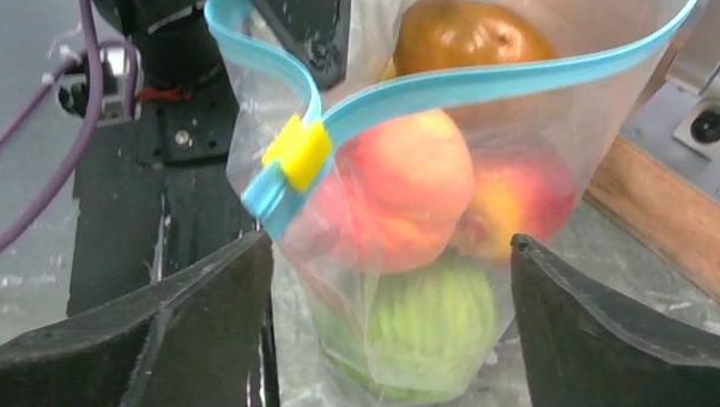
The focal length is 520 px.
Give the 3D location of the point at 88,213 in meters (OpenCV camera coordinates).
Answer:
(-0.188, 0.007, 0.380)

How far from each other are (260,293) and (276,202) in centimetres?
4.0

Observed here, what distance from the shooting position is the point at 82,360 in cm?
7.0

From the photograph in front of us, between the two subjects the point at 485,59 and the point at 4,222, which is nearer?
the point at 485,59

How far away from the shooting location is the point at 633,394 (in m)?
0.067

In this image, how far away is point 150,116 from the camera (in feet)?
1.365

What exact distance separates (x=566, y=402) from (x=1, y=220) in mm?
404

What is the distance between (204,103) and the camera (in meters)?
0.421

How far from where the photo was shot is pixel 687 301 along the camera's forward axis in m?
0.335

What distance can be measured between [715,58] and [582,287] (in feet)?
1.066

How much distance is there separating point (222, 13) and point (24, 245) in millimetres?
280

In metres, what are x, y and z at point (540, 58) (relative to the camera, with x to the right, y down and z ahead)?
(0.080, -0.065, 0.222)

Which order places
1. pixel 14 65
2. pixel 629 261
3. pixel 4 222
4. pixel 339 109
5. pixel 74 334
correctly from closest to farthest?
pixel 74 334 → pixel 339 109 → pixel 629 261 → pixel 4 222 → pixel 14 65

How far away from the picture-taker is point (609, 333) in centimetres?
7.7

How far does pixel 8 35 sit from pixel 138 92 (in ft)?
0.492

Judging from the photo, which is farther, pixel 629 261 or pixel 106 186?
pixel 106 186

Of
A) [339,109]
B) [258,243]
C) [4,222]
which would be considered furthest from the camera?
[4,222]

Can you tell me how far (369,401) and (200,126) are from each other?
240 millimetres

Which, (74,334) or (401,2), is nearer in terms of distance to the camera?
(74,334)

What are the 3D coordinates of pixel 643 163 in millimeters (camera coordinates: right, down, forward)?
(218, -31, 378)

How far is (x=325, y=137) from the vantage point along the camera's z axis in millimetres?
118

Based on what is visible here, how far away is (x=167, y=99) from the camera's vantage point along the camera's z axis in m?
0.424

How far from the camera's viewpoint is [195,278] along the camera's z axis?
11.1cm
